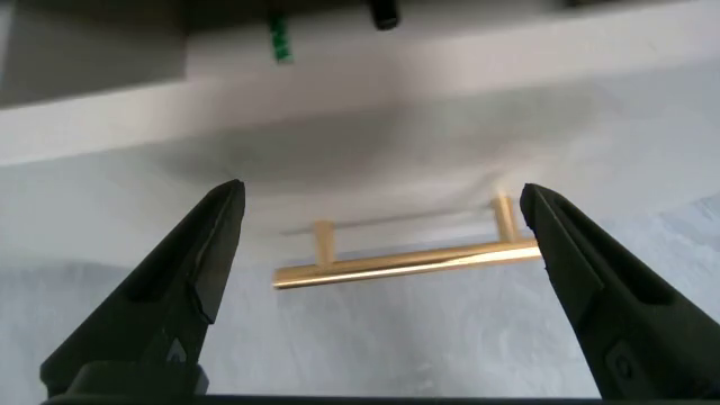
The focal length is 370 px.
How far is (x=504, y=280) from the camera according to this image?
635mm

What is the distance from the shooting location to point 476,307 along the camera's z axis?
24.81 inches

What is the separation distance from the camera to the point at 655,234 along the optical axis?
0.623 metres

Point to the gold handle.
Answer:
[406,264]

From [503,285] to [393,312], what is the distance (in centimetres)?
19.7

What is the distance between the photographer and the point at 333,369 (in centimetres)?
64.0

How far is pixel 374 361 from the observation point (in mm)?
632

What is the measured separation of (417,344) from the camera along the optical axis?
0.628 meters

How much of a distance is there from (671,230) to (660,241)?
1.08 inches

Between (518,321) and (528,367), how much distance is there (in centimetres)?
7.2

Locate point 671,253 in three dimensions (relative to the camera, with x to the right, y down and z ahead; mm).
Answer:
(527, 90, 611)

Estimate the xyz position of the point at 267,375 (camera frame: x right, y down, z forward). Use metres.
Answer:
(-0.161, 0.313, 0.656)

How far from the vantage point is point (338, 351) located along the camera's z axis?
0.647m

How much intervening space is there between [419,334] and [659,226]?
45.3cm

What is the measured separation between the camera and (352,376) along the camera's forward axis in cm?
63.0
